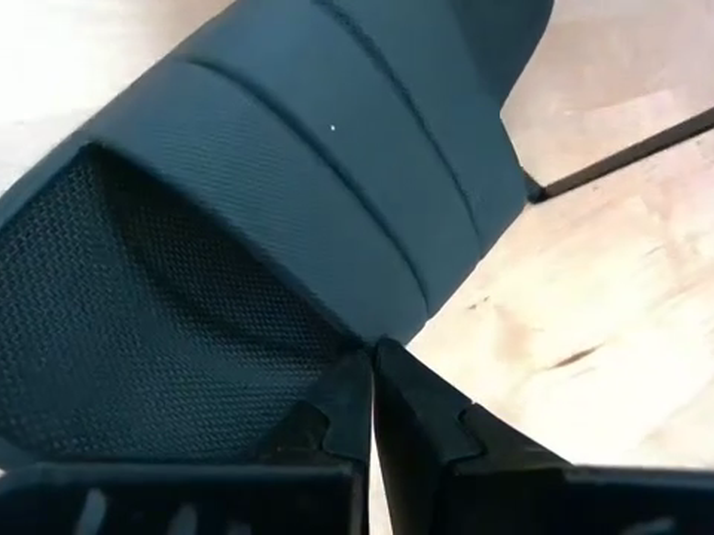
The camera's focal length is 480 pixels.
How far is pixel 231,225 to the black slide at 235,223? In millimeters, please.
1 mm
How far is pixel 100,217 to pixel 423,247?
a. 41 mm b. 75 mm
b
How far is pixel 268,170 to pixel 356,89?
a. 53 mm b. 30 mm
b
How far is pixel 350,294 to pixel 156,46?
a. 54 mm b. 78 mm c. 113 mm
c
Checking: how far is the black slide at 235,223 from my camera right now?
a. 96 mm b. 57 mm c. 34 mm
a
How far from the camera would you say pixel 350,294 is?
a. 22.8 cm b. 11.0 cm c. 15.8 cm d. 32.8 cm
b
